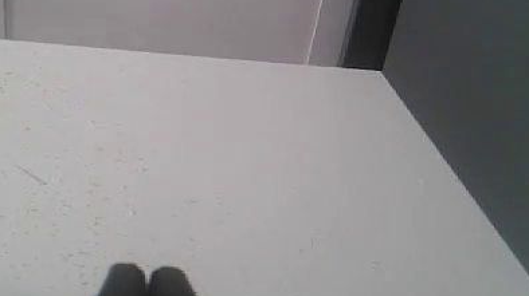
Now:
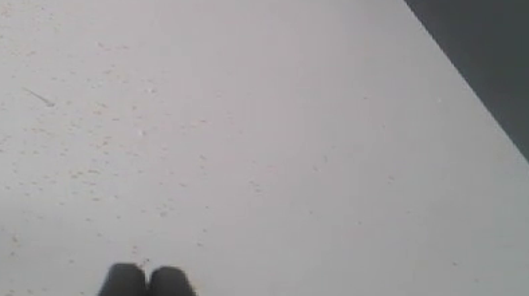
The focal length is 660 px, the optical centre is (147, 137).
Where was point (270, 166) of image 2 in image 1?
[257, 249]
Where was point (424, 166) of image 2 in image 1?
[408, 251]
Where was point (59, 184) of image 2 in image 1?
[50, 266]
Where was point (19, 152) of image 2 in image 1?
[11, 232]
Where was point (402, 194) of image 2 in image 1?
[386, 280]
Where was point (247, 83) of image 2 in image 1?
[235, 163]
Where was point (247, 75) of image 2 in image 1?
[236, 155]
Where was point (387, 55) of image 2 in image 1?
[371, 136]
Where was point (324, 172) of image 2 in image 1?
[310, 255]
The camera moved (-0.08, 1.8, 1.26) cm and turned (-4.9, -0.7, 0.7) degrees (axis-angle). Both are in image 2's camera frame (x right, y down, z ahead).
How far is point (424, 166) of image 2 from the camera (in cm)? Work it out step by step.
In image 1: (408, 251)
Lens distortion: small
Without the rotation = (408, 251) rotated by (4.9, 0.7, -0.7) degrees = (416, 191)
Disparity in y = 191 - 166 = 25 px
Pixels from centre = 191 - 137 = 54 px
Depth = (focal length * move down - pixels from centre * move ahead) / disparity = (660 * 1.8 - 54 * 1.26) / 25 = (1188 - 68.04) / 25 = 1119.96 / 25 = 44.8 cm
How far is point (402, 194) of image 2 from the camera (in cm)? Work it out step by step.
In image 1: (386, 280)
Lens distortion: small
Without the rotation = (386, 280) rotated by (4.9, 0.7, -0.7) degrees = (393, 219)
Disparity in y = 219 - 194 = 25 px
Pixels from centre = 219 - 137 = 82 px
Depth = (focal length * move down - pixels from centre * move ahead) / disparity = (660 * 1.8 - 82 * 1.26) / 25 = (1188 - 103.32) / 25 = 1084.68 / 25 = 43.4 cm
